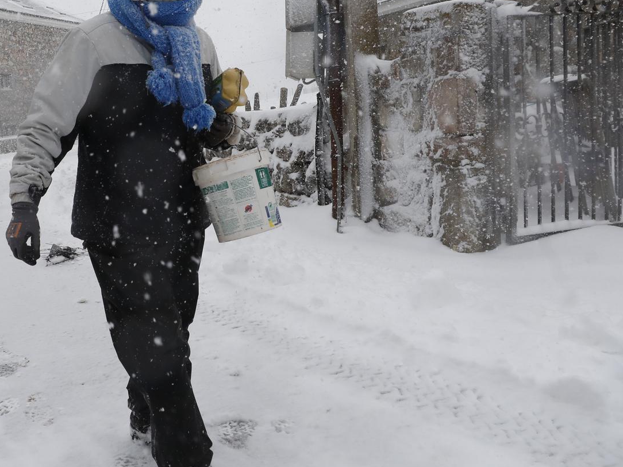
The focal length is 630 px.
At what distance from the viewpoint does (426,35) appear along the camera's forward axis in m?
5.18

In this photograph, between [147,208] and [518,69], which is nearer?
[147,208]

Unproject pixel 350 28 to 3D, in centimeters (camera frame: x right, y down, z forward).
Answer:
(35, -194, 601)

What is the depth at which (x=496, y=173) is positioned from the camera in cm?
509

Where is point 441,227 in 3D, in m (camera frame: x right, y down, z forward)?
(1.03, -0.06, 5.30)

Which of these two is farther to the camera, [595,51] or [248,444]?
[595,51]

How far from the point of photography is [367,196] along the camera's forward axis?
616 cm

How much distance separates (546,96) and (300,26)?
256 centimetres

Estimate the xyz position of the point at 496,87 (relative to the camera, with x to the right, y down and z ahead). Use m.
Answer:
(1.38, -1.12, 4.99)

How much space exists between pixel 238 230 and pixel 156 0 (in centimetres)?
87

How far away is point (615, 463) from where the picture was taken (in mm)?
2476

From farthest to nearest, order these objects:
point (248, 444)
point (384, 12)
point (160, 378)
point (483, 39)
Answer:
point (384, 12), point (483, 39), point (248, 444), point (160, 378)

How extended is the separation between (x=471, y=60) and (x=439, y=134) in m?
0.59

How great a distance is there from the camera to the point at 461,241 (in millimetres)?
5110

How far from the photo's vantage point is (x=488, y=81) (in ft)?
16.2

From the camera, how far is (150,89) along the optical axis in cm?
211

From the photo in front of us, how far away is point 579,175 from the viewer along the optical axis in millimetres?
5727

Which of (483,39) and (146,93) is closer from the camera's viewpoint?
(146,93)

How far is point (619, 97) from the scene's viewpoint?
5.60 m

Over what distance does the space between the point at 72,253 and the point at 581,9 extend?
4.96 m

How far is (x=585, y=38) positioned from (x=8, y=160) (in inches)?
846

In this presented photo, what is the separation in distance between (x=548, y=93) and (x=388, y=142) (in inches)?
57.6

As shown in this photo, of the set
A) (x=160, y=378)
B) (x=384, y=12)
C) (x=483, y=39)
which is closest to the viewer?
(x=160, y=378)
